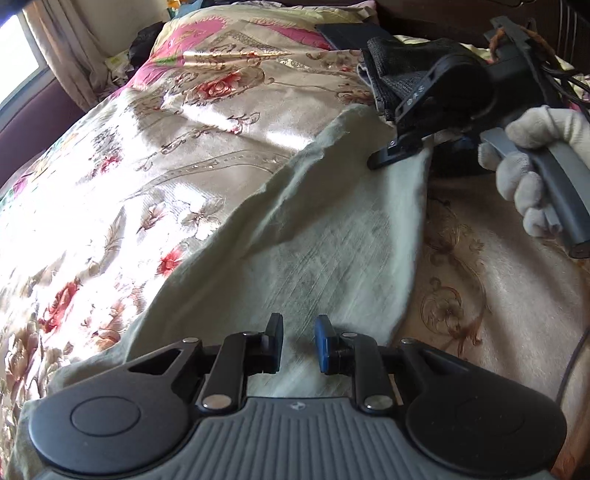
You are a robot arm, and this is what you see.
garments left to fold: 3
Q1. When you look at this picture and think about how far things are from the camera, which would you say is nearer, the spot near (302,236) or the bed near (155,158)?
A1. The spot near (302,236).

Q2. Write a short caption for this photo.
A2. Robot grippers handling cloth on a bed

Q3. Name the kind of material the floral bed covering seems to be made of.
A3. shiny woven fabric

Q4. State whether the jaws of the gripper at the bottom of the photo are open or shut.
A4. open

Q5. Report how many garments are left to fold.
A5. 3 garments

